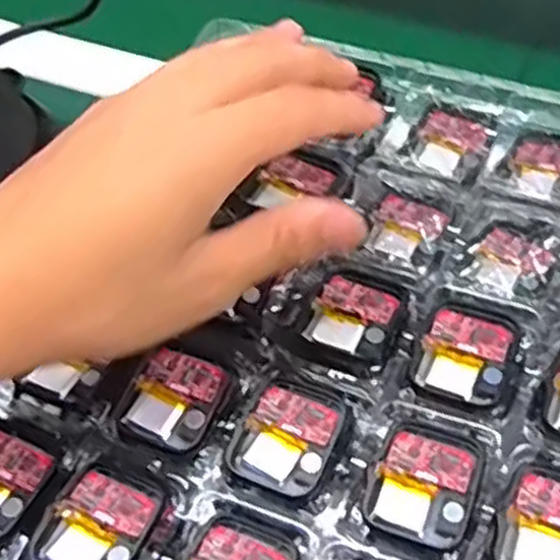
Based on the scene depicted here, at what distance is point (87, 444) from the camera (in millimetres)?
298

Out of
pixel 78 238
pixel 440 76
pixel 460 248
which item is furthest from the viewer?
pixel 440 76

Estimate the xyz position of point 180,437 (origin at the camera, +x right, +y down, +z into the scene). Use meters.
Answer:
(-0.037, 0.061, 0.297)

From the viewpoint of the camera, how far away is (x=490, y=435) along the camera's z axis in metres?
0.28

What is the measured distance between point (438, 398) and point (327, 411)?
4.2cm

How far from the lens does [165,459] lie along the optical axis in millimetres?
293

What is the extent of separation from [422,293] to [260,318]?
0.220 ft

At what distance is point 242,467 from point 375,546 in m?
0.06

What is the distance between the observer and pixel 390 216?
13.90 inches

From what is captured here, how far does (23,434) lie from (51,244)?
0.10 metres

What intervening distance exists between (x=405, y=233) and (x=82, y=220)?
0.16m

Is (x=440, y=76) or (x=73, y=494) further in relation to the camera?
(x=440, y=76)

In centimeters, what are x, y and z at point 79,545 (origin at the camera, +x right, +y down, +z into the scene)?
(-7.0, 9.4, 27.6)

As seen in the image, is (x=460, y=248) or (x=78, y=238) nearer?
(x=78, y=238)

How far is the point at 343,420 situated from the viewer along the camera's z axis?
0.951 ft

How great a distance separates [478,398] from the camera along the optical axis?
0.938ft

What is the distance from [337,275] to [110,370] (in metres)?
0.10

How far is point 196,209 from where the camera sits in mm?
248

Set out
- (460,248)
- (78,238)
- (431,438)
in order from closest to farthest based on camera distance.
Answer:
(78,238)
(431,438)
(460,248)

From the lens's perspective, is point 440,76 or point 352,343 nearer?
point 352,343

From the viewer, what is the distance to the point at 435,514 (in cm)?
26.4

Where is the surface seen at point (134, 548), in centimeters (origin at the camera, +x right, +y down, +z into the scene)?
(-5.0, 9.4, 27.2)

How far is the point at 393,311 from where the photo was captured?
31.1cm
